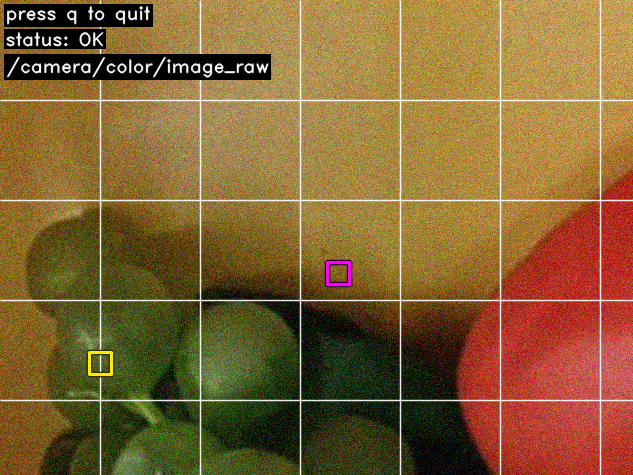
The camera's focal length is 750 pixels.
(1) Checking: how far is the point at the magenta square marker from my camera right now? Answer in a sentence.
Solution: In camera coordinates, the point at the magenta square marker has a depth of 12.2 cm.
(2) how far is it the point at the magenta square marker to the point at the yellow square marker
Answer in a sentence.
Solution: The point at the yellow square marker lies at a distance from the point at the magenta square marker of about 4.2 cm.
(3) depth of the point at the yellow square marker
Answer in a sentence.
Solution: Seen from the camera, the point at the yellow square marker lies at a depth of 10.0 cm.
